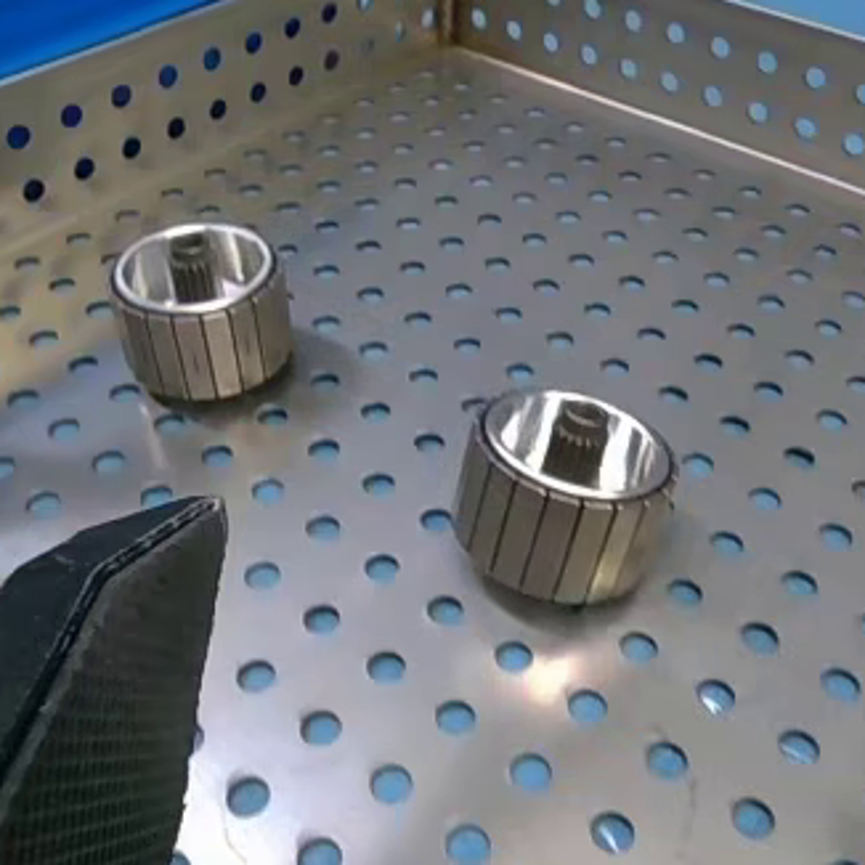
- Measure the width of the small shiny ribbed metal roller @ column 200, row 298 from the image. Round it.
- About 0.03 metres, judging by the image.
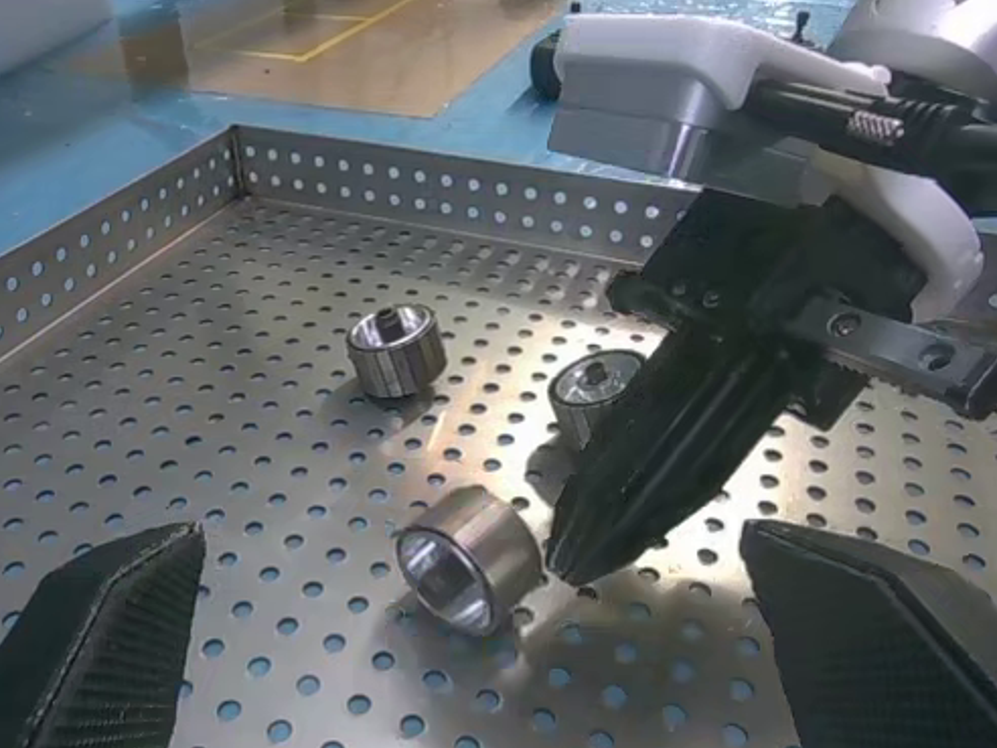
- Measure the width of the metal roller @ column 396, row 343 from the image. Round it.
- About 0.03 metres, judging by the image.
